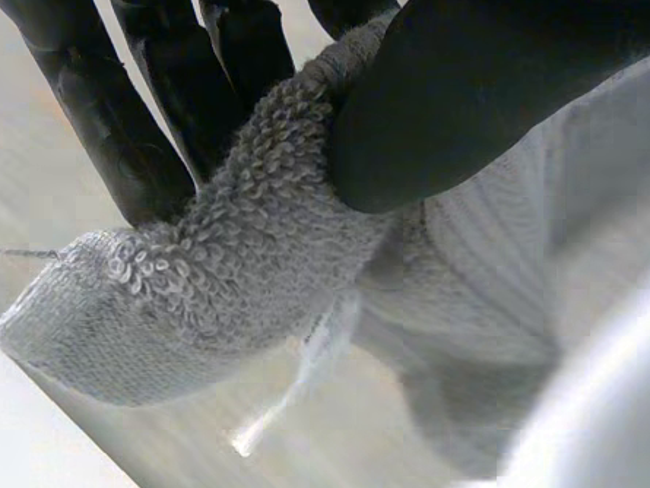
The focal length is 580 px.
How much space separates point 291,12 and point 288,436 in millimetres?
445

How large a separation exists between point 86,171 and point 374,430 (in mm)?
407

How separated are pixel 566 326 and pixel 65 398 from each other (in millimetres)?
525

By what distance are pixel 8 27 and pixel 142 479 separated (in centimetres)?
50.7

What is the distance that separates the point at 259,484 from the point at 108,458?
15.7 centimetres

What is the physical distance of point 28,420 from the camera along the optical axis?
1.775 ft

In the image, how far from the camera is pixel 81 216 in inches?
23.69

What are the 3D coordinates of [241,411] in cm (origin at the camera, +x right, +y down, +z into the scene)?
(-8.7, 17.4, 60.1)

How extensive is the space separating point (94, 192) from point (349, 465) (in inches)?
15.45

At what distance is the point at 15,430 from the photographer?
1.700 ft

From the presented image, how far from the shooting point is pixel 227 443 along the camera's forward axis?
1.971 ft

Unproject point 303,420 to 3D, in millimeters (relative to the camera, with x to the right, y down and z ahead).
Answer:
(-23, 182, 600)

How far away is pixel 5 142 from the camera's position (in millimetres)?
604

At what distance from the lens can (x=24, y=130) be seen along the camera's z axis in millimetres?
604

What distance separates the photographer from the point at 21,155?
604 millimetres

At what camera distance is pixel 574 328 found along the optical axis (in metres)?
0.60

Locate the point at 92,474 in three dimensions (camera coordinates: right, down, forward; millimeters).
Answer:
(-223, 221, 550)

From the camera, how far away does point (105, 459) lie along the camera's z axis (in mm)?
582
